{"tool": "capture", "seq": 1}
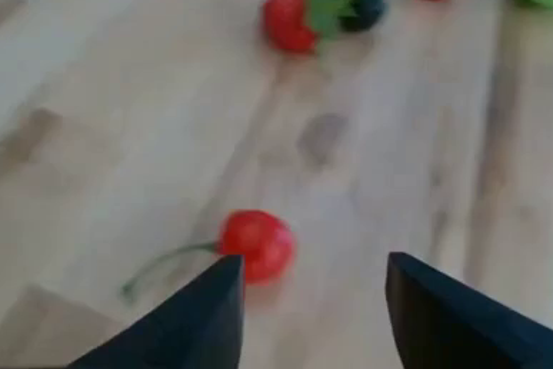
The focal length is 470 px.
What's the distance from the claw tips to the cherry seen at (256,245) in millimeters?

About 36 millimetres

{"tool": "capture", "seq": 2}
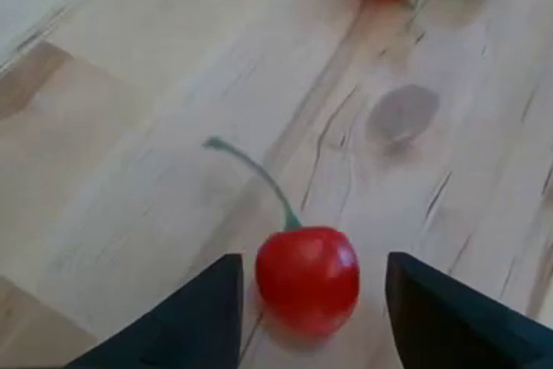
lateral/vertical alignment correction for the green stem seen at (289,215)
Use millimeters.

Left: 7 millimetres; up: 7 millimetres

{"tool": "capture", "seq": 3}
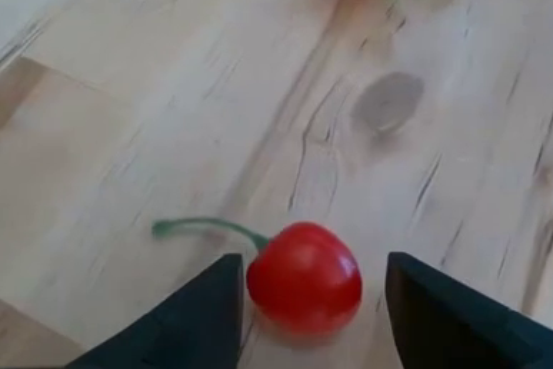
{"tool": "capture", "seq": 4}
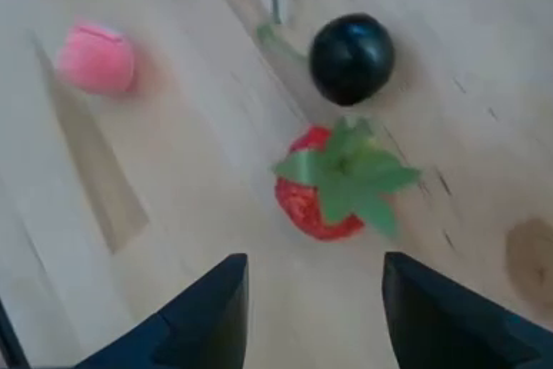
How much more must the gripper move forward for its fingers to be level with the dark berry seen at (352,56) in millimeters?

About 31 millimetres

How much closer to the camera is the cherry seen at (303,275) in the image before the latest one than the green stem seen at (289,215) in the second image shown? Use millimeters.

24 millimetres

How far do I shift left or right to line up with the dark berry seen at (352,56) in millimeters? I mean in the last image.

Right: 9 millimetres

